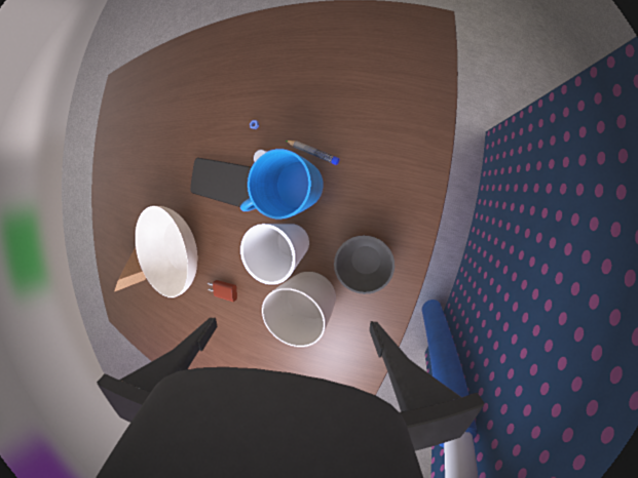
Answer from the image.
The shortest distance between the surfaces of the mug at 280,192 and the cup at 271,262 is 8 millimeters.
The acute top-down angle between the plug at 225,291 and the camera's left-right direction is 3 degrees.
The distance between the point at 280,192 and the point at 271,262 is 103 millimeters.
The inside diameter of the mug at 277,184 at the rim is 78 millimeters.
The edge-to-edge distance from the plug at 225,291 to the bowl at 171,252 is 28 millimeters.
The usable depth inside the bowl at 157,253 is 56 millimeters.
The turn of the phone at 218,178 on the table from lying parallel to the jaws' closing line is 13 degrees.
